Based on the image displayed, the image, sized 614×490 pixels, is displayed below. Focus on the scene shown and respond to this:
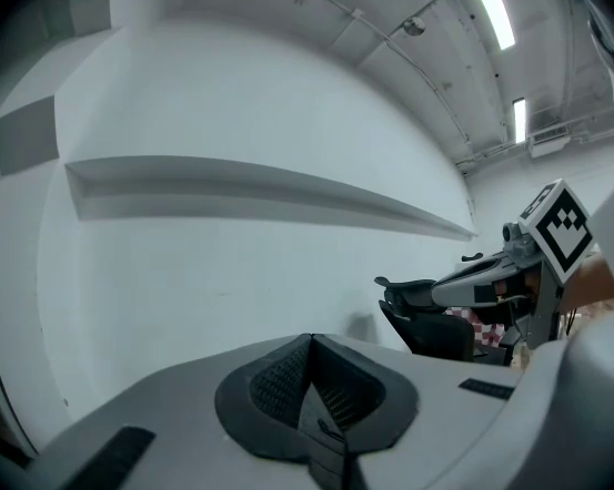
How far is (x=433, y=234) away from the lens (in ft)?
5.117

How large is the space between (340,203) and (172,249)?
2.656 feet

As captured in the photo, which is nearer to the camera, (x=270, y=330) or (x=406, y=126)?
(x=270, y=330)

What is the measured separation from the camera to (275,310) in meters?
0.633

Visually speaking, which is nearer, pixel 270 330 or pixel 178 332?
pixel 178 332

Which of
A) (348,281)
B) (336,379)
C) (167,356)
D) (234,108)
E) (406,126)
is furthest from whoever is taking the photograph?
(406,126)

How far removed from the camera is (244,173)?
1.870ft

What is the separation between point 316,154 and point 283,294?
617mm

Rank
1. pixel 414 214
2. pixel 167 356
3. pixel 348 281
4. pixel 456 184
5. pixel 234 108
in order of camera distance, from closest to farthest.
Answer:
pixel 167 356 < pixel 234 108 < pixel 348 281 < pixel 414 214 < pixel 456 184

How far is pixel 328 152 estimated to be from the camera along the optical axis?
2.393 ft

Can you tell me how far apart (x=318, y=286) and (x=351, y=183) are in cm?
51.4

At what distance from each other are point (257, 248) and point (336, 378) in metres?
0.605

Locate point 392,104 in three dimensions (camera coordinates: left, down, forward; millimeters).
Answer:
(-960, -1613, 1470)

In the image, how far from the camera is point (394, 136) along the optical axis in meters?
1.217

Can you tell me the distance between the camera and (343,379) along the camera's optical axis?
0.074 m

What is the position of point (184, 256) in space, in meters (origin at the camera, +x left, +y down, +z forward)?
(0.422, 0.037, 0.506)

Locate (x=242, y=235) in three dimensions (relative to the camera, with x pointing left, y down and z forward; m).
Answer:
(0.247, -0.037, 0.621)

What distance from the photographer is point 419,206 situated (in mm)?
1139

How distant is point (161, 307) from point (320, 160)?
834 mm

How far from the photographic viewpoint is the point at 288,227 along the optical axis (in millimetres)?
725

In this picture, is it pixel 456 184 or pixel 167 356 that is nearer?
pixel 167 356

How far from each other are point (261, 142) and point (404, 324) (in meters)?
0.990

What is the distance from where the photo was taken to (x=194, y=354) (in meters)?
0.454
